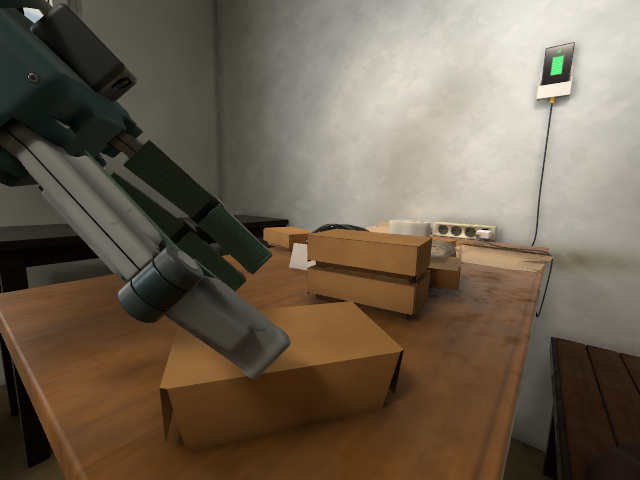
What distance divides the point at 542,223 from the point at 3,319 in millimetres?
1327

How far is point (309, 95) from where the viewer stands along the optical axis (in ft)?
5.174

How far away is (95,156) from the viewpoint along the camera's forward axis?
198 millimetres

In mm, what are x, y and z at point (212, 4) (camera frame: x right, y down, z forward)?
(-696, -1526, 1943)

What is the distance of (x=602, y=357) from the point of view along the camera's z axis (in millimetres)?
887

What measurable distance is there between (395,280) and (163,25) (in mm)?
2114

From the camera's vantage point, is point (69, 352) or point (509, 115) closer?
point (69, 352)

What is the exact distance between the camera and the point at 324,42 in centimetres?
148.5

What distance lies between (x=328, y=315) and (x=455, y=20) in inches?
52.29

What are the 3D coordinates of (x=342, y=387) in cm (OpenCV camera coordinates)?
(1.6, 10.2, 20.7)

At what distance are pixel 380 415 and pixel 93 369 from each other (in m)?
0.249

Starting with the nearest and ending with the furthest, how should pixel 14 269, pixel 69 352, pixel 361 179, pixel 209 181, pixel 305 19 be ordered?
pixel 69 352 < pixel 14 269 < pixel 361 179 < pixel 305 19 < pixel 209 181

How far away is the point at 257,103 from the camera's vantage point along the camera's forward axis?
1.827 m

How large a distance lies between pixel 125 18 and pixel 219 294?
2116mm

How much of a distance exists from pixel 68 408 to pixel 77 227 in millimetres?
173

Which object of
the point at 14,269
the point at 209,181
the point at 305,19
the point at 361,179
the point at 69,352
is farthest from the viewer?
the point at 209,181

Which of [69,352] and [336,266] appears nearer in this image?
[69,352]

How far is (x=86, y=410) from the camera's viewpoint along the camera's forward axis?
0.710 feet

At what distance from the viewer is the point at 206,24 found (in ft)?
6.325

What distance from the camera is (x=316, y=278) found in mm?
438

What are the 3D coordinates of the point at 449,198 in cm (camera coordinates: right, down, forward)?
(51.8, -16.6, 120.1)

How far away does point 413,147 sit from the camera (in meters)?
1.268

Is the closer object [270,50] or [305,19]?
[305,19]
